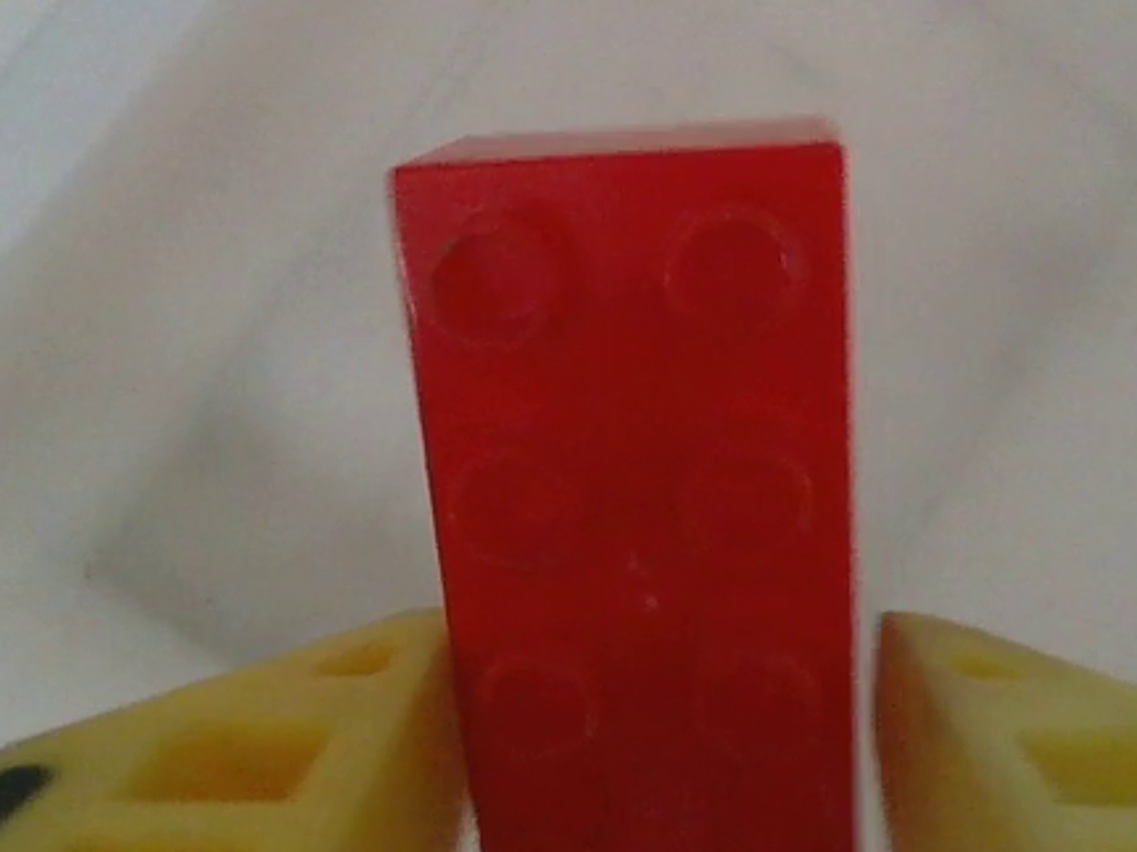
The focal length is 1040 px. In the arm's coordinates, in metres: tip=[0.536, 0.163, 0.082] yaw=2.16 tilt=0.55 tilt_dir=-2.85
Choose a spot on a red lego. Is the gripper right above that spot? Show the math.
Red lego: pixel (629, 455)
Going straight down, the gripper lands at: (680, 663)
Error right in the picture ~ -0.007 m
Error up in the picture ~ 0.020 m
Picture right, in the arm's axes = (cos(yaw), sin(yaw)) = (cos(2.16), sin(2.16)) = (-0.556, 0.831)
Picture up, in the arm's axes = (-sin(yaw), cos(yaw)) = (-0.831, -0.556)
Move = error right * picture right + error up * picture up = -0.007 * (-0.556, 0.831) + 0.020 * (-0.831, -0.556) = (-0.013, -0.017) m
Goal = tip + move = (0.536, 0.163) + (-0.013, -0.017) = (0.523, 0.146) m
Length of the move = sqrt((-0.013)**2 + (-0.017)**2) = 0.021 m
Lined up (within 0.02 m)? 0.021 >= 0.02, so no
